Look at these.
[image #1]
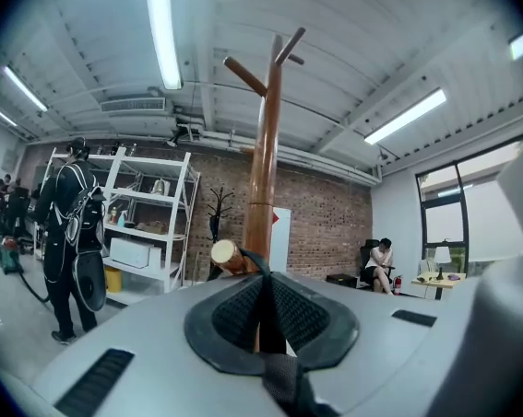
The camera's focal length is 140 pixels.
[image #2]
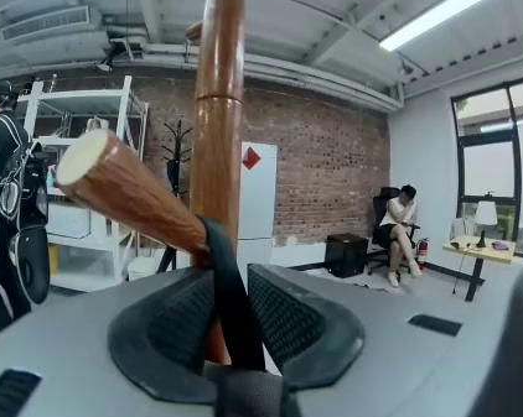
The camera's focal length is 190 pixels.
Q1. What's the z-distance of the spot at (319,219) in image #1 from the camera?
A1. ~2.27 m

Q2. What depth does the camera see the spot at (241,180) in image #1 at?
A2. ~2.06 m

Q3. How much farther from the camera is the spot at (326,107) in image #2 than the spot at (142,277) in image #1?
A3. 0.69 m

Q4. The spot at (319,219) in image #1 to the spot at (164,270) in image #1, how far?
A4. ~2.32 m

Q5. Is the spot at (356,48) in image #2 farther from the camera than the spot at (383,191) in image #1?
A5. no

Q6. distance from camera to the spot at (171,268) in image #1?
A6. ~1.39 m

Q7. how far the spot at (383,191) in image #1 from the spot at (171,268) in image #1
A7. ~4.00 m

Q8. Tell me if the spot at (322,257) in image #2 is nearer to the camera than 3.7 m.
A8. yes

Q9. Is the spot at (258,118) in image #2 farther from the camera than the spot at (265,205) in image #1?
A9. yes

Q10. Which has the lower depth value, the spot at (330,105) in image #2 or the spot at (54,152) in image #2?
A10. the spot at (54,152) in image #2

